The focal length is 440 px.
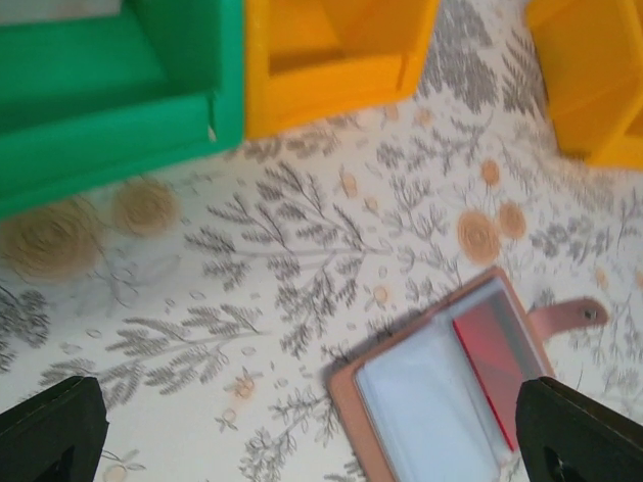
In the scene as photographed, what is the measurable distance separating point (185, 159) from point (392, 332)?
0.490ft

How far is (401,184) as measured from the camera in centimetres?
28.8

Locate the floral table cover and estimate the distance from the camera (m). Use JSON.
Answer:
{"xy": [205, 335], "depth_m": 0.207}

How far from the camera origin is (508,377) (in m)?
0.278

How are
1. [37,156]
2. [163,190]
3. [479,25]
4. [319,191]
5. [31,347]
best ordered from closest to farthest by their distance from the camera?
[37,156] < [31,347] < [163,190] < [319,191] < [479,25]

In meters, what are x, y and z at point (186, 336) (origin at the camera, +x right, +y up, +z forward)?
(-0.063, -0.044, 0.203)

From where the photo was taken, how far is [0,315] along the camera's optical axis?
0.170m

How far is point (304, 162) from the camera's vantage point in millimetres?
256

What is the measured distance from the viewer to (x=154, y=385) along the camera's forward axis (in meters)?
0.191

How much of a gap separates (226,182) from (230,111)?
0.047 metres

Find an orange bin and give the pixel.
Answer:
[328, 60]

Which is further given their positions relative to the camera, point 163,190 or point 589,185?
point 589,185

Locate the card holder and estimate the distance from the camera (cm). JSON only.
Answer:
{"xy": [441, 396], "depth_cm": 25.0}

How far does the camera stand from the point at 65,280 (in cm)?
18.4

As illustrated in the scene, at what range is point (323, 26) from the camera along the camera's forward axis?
28.4 centimetres

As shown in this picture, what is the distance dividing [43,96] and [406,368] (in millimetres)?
225

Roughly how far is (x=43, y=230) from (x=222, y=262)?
0.080m

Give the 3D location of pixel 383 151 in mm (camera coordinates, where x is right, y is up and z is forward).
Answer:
(40, 58, 288)

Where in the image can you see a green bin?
[72, 121]

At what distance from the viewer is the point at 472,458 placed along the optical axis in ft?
0.845

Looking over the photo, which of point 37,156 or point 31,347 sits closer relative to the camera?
point 37,156
